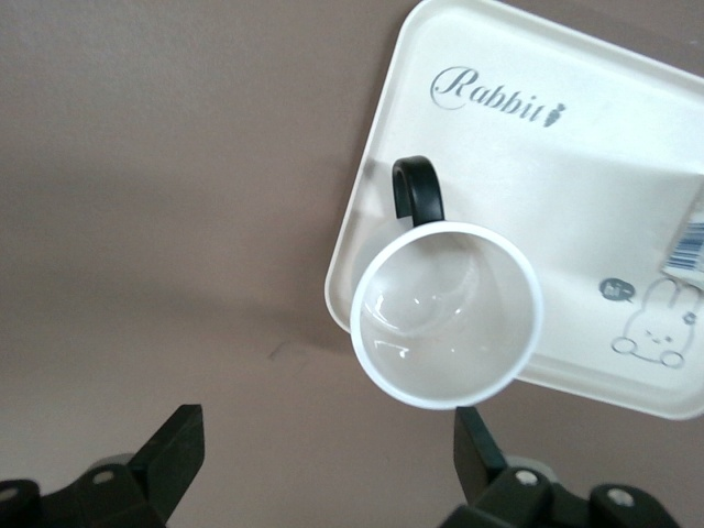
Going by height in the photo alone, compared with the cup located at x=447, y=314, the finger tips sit lower.
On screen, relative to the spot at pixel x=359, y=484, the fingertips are higher.
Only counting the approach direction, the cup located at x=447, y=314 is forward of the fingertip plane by 13.1 centimetres.
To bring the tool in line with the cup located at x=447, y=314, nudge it right.
